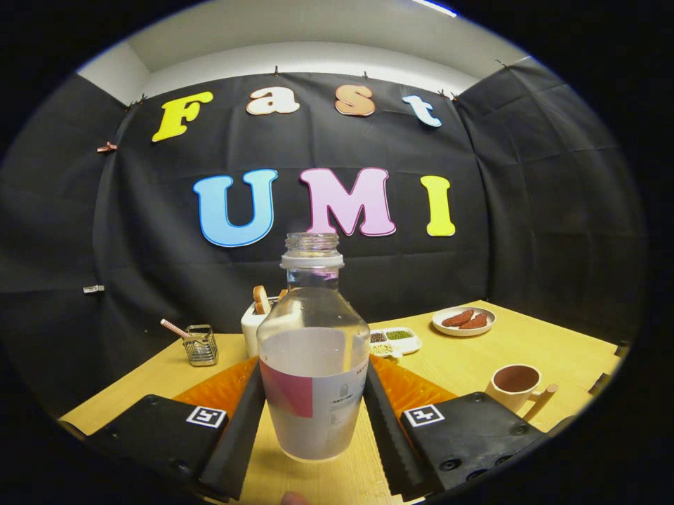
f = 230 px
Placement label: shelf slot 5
pixel (401,138) or pixel (132,209) nearer to camera
Answer:
pixel (132,209)
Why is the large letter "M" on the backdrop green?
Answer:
The letter "M" is not green; it is pink.
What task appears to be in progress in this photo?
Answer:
Grasping or moving a bottle
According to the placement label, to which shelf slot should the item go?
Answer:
Slot 5
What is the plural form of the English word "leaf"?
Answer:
Leaves
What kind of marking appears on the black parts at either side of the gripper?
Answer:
Square black-and-white fiducial-style markers
Which is closer: the spot seen at (176,330), the spot seen at (213,390)?
Answer:
the spot seen at (213,390)
